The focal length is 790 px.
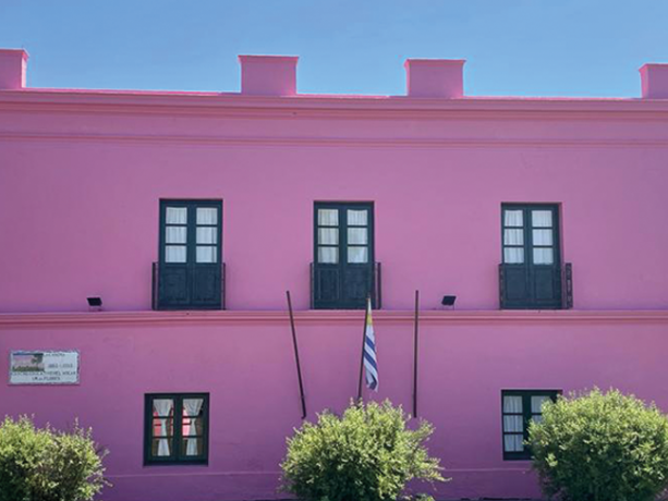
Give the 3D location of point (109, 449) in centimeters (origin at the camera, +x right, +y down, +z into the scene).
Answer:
(-355, 315, 1241)

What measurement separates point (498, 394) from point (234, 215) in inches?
208

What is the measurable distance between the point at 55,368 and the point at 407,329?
5.67 meters

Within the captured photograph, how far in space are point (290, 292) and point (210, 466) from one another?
3.06m

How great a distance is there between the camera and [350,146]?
13.5 metres

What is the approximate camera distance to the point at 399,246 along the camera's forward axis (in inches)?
525

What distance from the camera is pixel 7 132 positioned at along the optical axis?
1306cm

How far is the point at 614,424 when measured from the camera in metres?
10.7

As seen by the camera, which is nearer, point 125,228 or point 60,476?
point 60,476

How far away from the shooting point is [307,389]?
1278 cm

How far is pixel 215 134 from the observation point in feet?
43.9

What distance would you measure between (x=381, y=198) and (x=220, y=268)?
2943mm

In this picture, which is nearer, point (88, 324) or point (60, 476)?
point (60, 476)

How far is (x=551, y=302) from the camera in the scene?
44.0 ft

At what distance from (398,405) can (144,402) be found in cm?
408

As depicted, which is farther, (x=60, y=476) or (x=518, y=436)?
(x=518, y=436)

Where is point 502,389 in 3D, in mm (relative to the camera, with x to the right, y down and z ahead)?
(2790, 2298, 13047)

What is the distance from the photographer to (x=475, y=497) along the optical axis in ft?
41.3

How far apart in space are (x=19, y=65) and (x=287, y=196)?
4889mm

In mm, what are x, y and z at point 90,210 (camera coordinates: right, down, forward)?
(-3985, -648, 13046)

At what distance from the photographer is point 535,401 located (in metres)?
13.2
